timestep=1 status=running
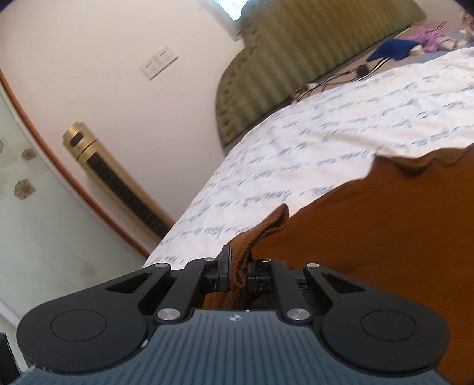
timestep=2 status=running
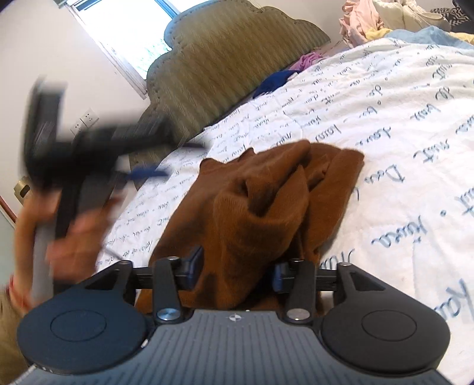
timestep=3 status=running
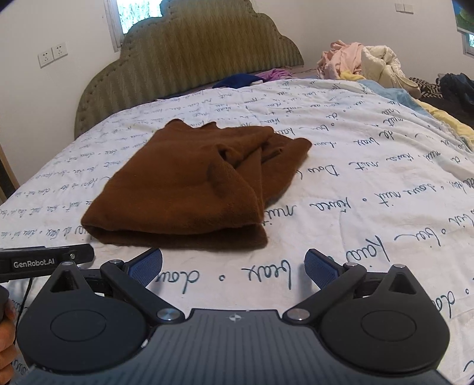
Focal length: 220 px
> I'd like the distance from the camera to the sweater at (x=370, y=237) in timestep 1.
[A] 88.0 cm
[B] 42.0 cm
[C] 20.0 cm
[C]
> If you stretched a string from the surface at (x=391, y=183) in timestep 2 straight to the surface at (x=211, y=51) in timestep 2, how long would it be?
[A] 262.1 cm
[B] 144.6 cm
[B]
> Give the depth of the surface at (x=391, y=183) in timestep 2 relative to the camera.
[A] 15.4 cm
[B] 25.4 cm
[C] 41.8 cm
[A]
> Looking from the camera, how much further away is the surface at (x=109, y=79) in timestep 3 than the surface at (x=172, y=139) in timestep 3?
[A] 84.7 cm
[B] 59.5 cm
[B]
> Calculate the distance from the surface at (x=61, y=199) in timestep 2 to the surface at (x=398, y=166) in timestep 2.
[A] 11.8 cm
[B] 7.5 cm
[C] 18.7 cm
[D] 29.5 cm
[D]
